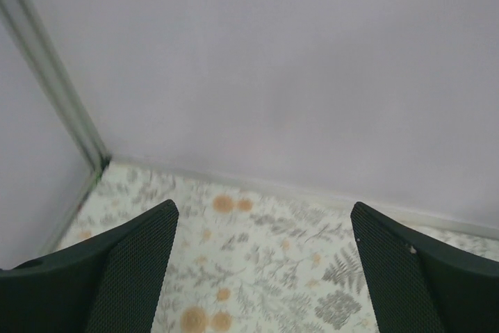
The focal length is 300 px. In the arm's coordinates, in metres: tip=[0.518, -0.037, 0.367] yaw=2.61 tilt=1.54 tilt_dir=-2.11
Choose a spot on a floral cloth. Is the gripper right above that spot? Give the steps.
Floral cloth: pixel (265, 275)
Spot straight below the gripper: below the image
Error right in the image ≈ 0.044 m
Error up in the image ≈ 0.089 m
Image right, in the arm's axes = (cos(yaw), sin(yaw)) = (cos(2.61), sin(2.61)) = (-0.862, 0.507)
Image up, in the arm's axes = (-sin(yaw), cos(yaw)) = (-0.507, -0.862)
Move = error right * image right + error up * image up = 0.044 * (-0.862, 0.507) + 0.089 * (-0.507, -0.862) = (-0.083, -0.054) m
Goal = tip + move = (0.518, -0.037) + (-0.083, -0.054) = (0.435, -0.091) m
Length of the move = sqrt((-0.083)^2 + (-0.054)^2) = 0.099 m
Lined up (within 0.02 m)? 0.099 >= 0.02, so no
